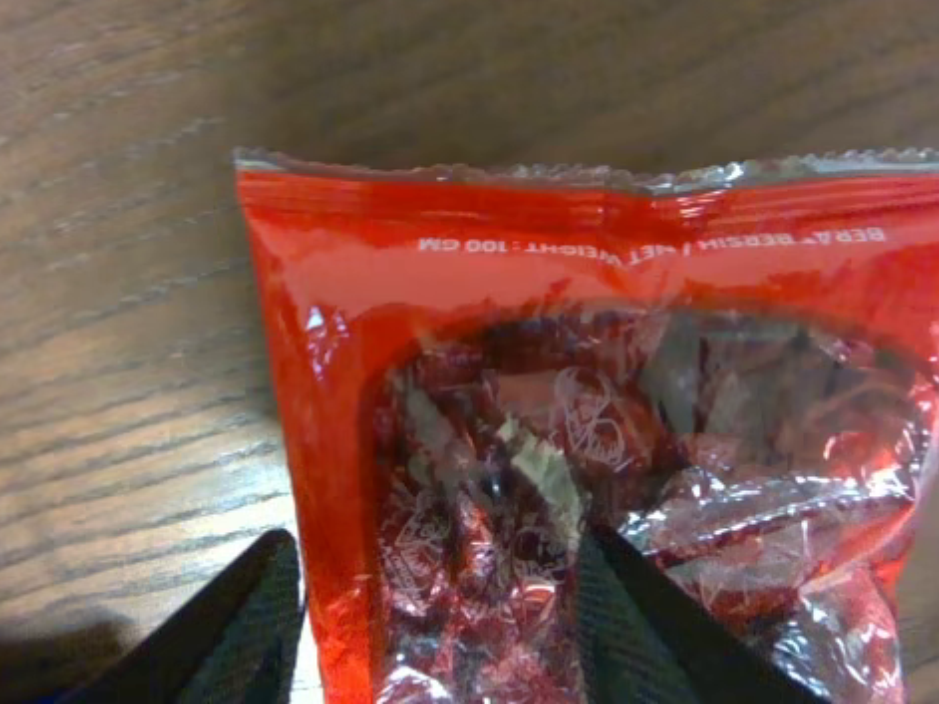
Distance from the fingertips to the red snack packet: 5 centimeters.
